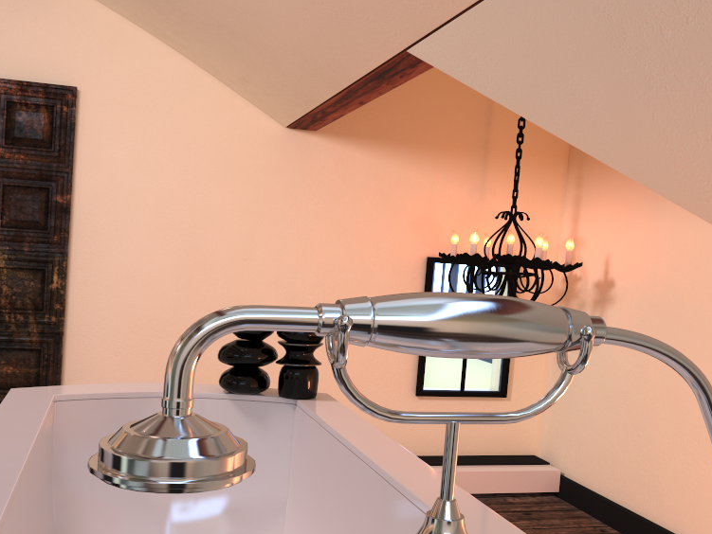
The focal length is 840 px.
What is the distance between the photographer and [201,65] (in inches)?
136

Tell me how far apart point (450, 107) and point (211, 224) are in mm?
1194

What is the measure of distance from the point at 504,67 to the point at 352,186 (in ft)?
6.31

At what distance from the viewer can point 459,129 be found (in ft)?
12.5

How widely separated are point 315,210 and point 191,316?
692mm

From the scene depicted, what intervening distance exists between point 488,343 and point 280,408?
1.81m

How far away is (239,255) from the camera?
3544mm

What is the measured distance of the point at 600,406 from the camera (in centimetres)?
354

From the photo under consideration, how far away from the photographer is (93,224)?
338cm

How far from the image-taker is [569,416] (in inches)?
148

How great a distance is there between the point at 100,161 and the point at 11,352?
83cm

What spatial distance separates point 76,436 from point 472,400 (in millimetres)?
2242

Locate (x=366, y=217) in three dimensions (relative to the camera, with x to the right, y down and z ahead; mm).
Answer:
(46, -217, 3694)

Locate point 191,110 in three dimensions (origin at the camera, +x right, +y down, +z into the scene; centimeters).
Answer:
(-67, -64, 348)

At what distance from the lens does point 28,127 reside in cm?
324

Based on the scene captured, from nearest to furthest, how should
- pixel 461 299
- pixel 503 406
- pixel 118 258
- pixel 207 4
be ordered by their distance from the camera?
1. pixel 461 299
2. pixel 207 4
3. pixel 118 258
4. pixel 503 406

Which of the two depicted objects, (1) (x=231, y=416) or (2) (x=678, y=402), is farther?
(2) (x=678, y=402)

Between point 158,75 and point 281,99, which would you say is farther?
point 158,75

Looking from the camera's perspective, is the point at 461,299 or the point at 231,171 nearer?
the point at 461,299

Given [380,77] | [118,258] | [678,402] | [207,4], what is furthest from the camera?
[118,258]

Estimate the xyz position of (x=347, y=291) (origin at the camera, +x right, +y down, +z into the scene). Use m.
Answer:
(-0.04, 0.11, 3.68)

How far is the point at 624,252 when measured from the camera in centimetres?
346

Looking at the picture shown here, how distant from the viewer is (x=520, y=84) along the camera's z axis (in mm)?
1768
